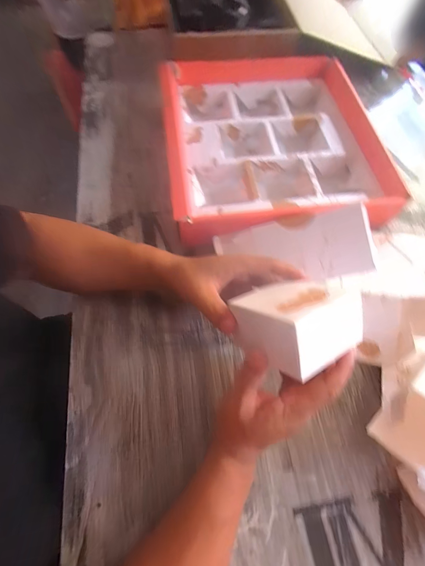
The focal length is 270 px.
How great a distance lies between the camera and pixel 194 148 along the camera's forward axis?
46.9 cm

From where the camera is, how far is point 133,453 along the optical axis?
311 millimetres

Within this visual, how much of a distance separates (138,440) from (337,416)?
0.241 metres

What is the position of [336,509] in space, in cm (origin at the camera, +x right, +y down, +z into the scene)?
(13.4, 24.5, 29.0)

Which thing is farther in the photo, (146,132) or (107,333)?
(146,132)

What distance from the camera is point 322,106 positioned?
579 mm

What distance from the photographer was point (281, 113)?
496mm

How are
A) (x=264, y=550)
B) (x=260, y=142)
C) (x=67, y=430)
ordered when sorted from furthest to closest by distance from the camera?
(x=260, y=142), (x=67, y=430), (x=264, y=550)

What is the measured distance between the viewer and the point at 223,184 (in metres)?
0.469

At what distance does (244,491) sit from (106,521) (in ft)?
0.510

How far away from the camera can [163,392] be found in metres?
0.338

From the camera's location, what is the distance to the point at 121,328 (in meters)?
0.366

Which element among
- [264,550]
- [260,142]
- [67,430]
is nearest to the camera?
[264,550]

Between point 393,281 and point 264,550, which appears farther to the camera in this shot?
point 393,281

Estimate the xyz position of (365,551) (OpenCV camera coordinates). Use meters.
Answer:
(0.157, 0.274, 0.274)

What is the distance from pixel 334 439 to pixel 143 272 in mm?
306

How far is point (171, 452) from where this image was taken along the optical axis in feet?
1.024

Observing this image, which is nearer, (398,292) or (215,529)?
(215,529)

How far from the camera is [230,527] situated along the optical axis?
24.2cm

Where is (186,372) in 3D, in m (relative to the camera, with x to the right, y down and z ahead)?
(-0.033, 0.116, 0.347)

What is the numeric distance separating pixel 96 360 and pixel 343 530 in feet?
1.101

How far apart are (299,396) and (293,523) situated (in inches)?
6.26

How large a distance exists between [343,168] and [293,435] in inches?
16.89
